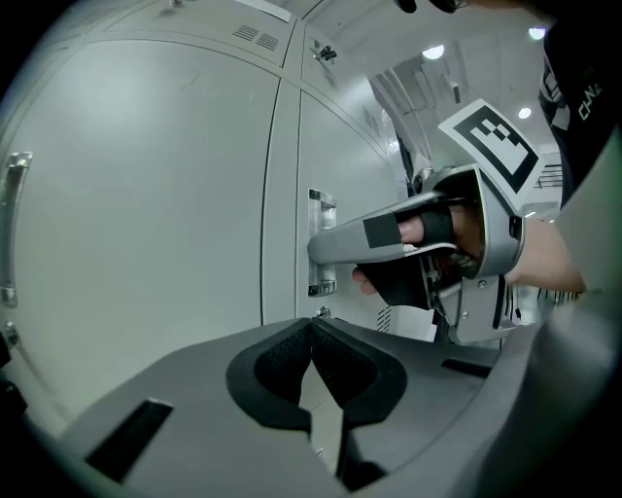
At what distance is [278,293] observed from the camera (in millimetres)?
117

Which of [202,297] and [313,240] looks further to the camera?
[313,240]

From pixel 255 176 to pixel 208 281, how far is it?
0.084m

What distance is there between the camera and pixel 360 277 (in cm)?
14.0

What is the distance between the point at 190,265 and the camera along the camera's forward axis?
0.077m

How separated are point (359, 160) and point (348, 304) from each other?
0.711ft

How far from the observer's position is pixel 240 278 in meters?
0.098

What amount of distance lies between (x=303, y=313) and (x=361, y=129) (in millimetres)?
320

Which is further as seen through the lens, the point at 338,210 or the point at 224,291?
the point at 338,210

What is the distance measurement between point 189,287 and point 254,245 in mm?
52

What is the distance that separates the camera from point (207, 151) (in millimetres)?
81

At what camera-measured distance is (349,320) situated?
0.591 feet

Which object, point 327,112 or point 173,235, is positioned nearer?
point 173,235

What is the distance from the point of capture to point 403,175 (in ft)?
2.146

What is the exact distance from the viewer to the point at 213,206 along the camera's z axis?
0.284 feet

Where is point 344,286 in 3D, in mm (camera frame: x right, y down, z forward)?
(42, 47, 174)

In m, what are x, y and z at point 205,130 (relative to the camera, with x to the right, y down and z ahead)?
(-0.077, -0.086, 0.078)

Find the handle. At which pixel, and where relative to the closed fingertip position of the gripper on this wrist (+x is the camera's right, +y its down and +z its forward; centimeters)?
(315,277), offset (-0.3, -2.4, 3.3)
